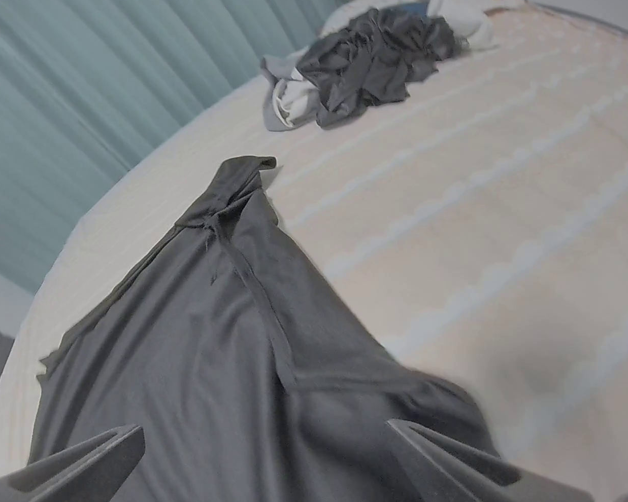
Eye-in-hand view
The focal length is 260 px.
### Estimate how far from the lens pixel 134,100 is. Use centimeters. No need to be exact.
That's 115 cm.

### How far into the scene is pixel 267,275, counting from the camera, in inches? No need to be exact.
I'd say 9 in.

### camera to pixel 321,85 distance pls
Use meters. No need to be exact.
0.36 m, roughly.

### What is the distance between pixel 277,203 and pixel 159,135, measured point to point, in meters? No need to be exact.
Close to 1.47 m.

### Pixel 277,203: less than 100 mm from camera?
Nope

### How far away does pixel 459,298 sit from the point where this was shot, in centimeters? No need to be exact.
Roughly 15 cm.

